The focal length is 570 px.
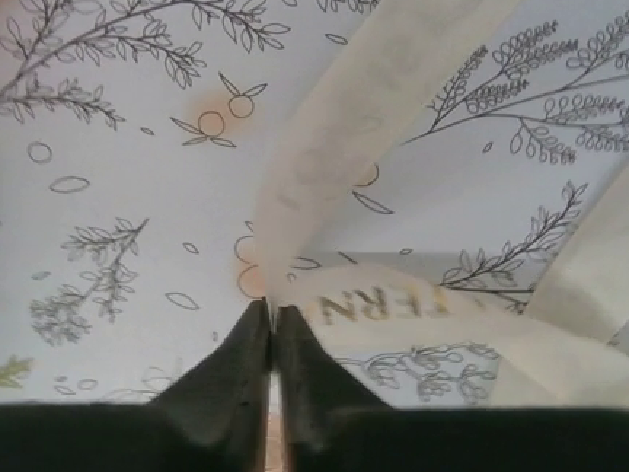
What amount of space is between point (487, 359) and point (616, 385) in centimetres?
3.6

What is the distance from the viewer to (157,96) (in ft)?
0.47

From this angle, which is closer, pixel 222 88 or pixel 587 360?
pixel 222 88

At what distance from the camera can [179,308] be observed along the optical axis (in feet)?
0.55

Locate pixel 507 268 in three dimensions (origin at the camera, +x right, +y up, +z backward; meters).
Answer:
(0.053, -0.009, -0.160)

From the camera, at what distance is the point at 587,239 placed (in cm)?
15.6

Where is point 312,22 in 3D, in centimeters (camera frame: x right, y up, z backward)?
(-0.1, 5.0, -13.5)

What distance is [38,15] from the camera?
0.14 meters

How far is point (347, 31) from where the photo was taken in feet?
0.45

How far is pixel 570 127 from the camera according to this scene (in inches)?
5.68

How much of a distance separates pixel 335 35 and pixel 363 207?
44 mm

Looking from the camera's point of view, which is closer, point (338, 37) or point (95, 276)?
point (338, 37)

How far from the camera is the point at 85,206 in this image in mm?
156

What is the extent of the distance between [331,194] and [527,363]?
0.249 ft

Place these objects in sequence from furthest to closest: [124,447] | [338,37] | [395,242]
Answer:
1. [395,242]
2. [338,37]
3. [124,447]

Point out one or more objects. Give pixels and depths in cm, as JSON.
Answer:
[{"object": "ribbon", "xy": [393, 69], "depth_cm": 13.9}]

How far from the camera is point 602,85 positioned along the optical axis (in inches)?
5.51

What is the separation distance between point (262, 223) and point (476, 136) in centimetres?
6.0
